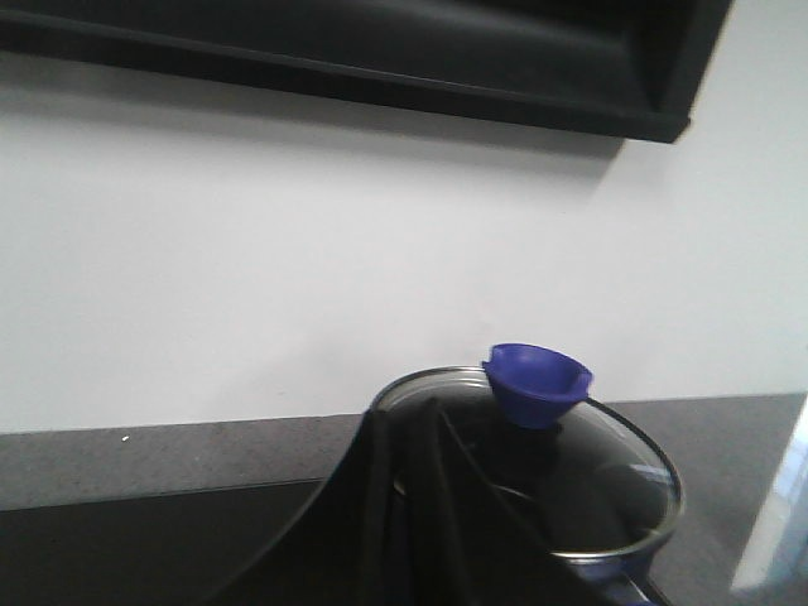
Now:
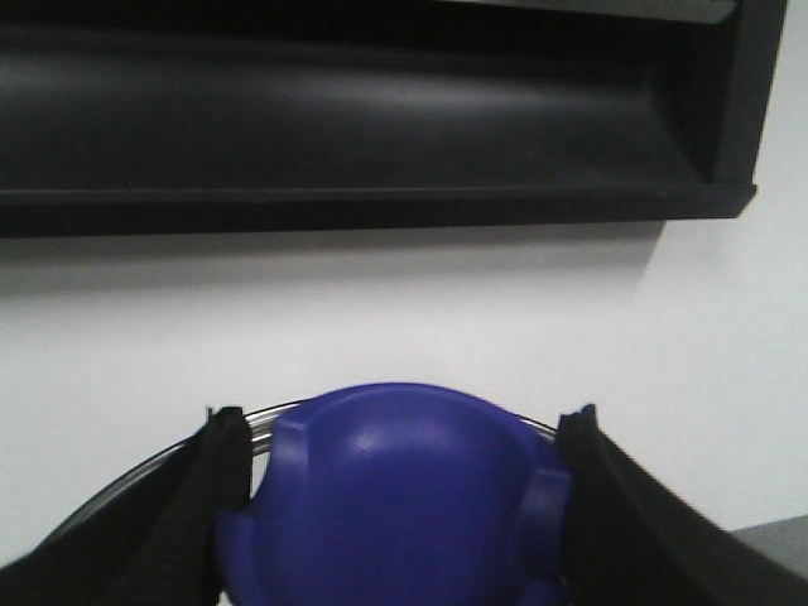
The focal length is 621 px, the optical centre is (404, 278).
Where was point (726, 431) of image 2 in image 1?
[647, 323]
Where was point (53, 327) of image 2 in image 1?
[152, 154]
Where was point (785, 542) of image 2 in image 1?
[681, 416]
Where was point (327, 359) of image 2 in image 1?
[350, 215]
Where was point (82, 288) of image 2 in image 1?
[177, 127]
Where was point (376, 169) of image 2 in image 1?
[411, 64]
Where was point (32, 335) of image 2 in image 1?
[136, 157]
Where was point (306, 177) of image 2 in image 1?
[359, 61]
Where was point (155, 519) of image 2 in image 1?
on the gripper
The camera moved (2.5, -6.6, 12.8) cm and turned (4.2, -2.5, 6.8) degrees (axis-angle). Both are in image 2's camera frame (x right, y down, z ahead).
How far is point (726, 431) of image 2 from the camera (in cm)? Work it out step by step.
Match in image 1: (647, 323)
Lens distortion: small
Corrected for the turn = (647, 323) rotated by (-4.2, 2.5, -6.8) degrees = (687, 339)
Shift in y = 339 − 431 = -92 px
Pixels from centre = 339 − 278 = 61 px
Depth = (focal length × move down − pixels from centre × move ahead) / shift = (621 × (-6.6) − 61 × 12.8) / (-92) = (-4098.6 − 780.8) / (-92) = -4879.4 / (-92) = 53.0 cm
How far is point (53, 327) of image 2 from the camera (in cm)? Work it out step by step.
Match in image 1: (152, 154)
Lens distortion: small
Corrected for the turn = (152, 154) rotated by (-4.2, 2.5, -6.8) degrees = (175, 230)
Shift in x = 175 − 53 = 122 px
Pixels from centre = 175 − 404 = -229 px
Depth = (focal length × move right − pixels from centre × move ahead) / shift = (621 × 2.5 − (-229) × 12.8) / 122 = (1552.5 − (-2931.2)) / 122 = 4483.7 / 122 = 36.8 cm
